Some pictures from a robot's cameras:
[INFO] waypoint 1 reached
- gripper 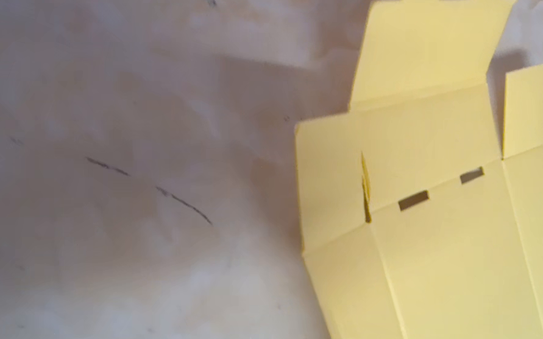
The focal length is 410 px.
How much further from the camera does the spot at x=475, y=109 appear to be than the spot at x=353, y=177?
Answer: 0.039 m
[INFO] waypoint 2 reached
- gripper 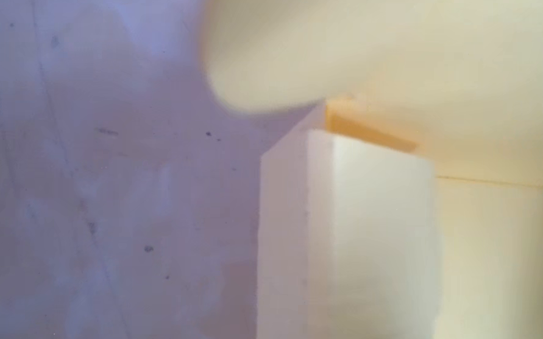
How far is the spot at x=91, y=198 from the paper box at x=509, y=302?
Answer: 0.139 m
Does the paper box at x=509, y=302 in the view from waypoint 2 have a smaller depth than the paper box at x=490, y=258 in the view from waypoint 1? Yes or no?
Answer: Yes
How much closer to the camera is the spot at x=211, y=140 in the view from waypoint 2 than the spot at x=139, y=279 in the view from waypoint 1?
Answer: 0.026 m
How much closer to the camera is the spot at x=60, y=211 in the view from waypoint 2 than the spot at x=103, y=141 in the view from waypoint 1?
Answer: 0.036 m
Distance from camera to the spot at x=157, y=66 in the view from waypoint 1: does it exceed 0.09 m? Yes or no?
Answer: Yes
